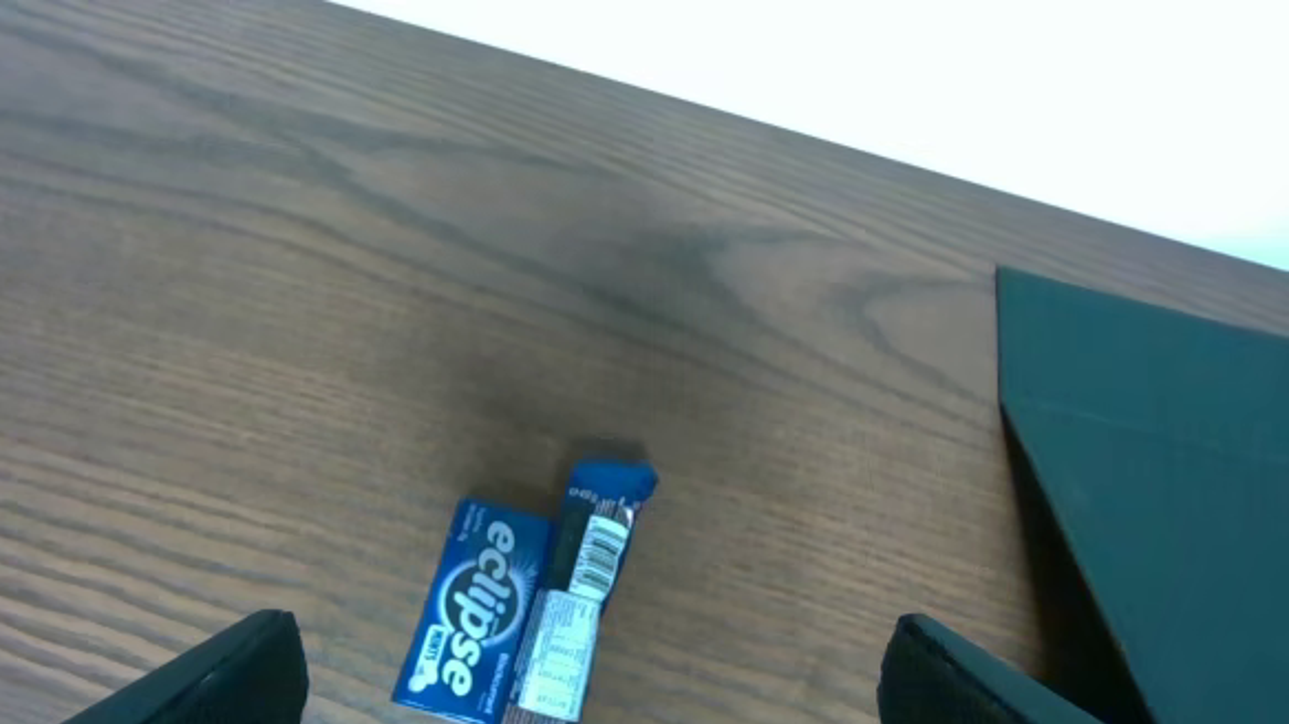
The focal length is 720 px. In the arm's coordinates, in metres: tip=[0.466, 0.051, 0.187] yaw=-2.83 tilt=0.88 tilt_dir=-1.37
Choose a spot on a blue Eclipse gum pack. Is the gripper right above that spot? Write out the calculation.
Blue Eclipse gum pack: pixel (457, 669)
Going straight down, the gripper lands at: (519, 689)
Offset right in the image ≈ -0.021 m
Offset up in the image ≈ 0.006 m
Image right, in the arm's axes = (cos(yaw), sin(yaw)) = (cos(-2.83), sin(-2.83)) = (-0.952, -0.307)
Image up, in the arm's axes = (-sin(yaw), cos(yaw)) = (0.307, -0.952)
Move = offset right × image right + offset up × image up = -0.021 × (-0.952, -0.307) + 0.006 × (0.307, -0.952) = (0.022, 0.001) m
Target = tip + move = (0.466, 0.051) + (0.022, 0.001) = (0.488, 0.052) m
Distance to move = √(0.022² + 0.001²) = 0.022 m
Lined up (within 0.02 m)? 0.022 ≥ 0.02, so no
